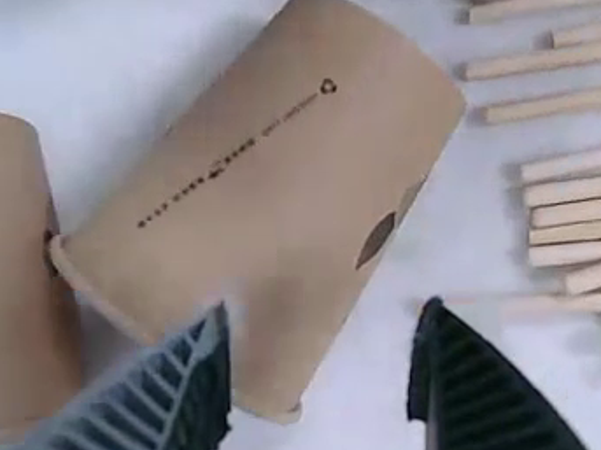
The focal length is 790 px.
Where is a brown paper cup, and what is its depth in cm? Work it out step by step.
Position in the image: (270, 200)
Endpoints: (175, 126), (379, 256)
Apparent span = sqrt((379 - 175)**2 + (256 - 126)**2) = 242 px
Actual span ~ 5.4 cm
Depth = focal length * actual span / apparent span = 790 * 5.4 / 242 = 17.6 cm
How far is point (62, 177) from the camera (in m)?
0.246
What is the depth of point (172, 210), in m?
0.167
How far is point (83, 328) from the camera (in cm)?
23.8
